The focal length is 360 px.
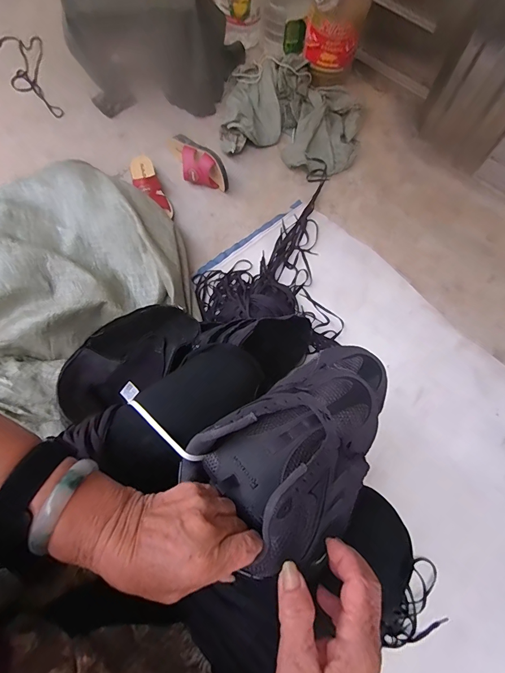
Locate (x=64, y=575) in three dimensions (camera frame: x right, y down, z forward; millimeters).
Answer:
(-150, 191, 286)

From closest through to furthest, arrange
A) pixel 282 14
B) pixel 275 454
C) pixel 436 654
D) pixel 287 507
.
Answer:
pixel 287 507
pixel 275 454
pixel 436 654
pixel 282 14

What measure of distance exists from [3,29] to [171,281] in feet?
3.905

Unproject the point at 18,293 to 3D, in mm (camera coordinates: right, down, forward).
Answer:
(-441, -80, 677)

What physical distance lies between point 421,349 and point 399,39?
102.2cm

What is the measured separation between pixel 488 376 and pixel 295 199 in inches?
26.69

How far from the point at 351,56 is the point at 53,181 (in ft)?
2.997

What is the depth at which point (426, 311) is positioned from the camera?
88.5 centimetres

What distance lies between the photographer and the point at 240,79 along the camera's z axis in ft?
3.496

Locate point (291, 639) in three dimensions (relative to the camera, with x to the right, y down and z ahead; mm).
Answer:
(25, 191, 226)

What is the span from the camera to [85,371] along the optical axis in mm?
587

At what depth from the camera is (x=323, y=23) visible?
1002mm

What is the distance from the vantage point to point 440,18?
105.2 centimetres

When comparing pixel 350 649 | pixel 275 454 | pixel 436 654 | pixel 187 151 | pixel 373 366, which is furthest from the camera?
pixel 187 151

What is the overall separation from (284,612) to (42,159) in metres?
1.262

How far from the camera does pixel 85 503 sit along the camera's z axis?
0.250 m

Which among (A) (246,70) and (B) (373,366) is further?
(A) (246,70)

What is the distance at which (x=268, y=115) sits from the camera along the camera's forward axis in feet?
3.500

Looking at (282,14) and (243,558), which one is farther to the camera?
(282,14)

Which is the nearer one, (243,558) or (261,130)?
(243,558)

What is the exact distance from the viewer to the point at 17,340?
0.692 m

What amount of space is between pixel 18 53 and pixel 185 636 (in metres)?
1.649

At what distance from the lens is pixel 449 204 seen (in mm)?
1005
